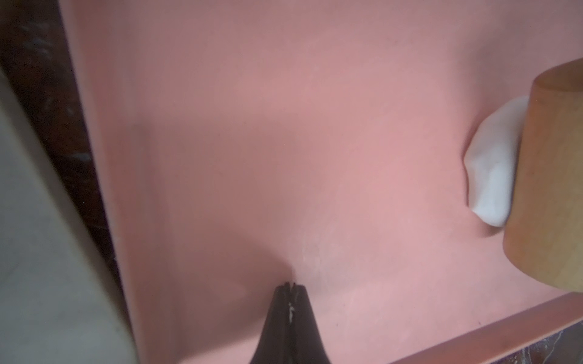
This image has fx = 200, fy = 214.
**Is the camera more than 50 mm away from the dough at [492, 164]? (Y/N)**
Y

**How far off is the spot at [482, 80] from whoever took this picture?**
around 107 mm

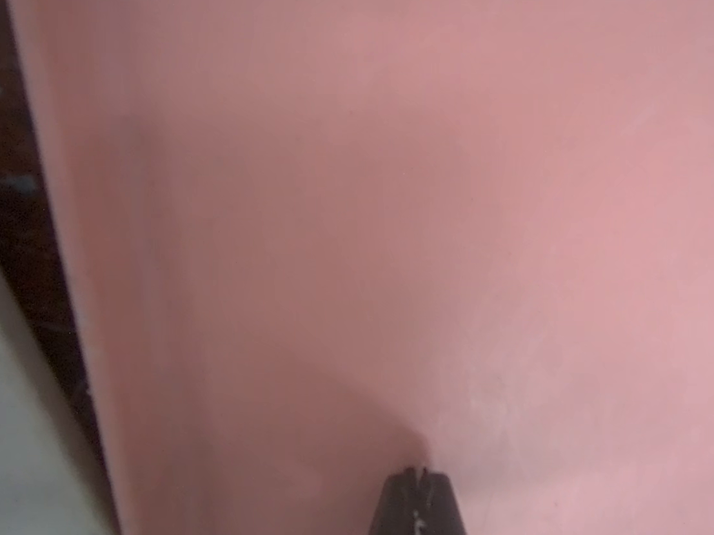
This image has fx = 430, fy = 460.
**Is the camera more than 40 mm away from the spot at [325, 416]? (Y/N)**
Y

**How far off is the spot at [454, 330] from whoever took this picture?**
around 92 mm

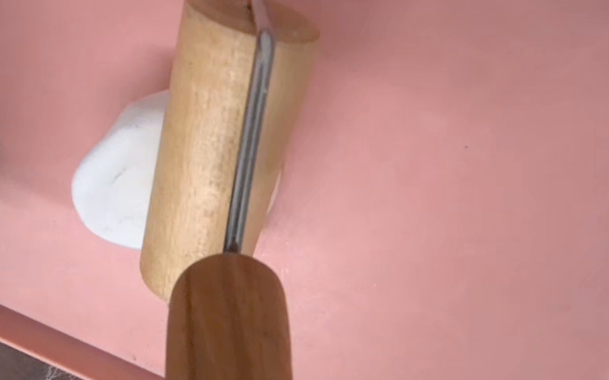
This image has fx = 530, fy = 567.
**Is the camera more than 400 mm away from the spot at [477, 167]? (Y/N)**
N

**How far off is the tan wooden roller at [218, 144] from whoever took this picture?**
around 148 mm

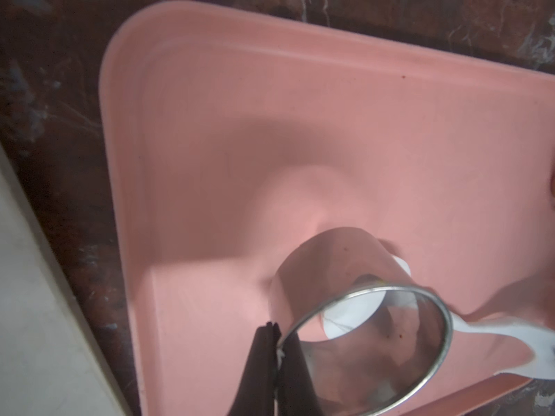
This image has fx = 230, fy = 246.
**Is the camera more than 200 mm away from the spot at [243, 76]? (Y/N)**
N

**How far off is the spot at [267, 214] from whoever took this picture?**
around 124 mm

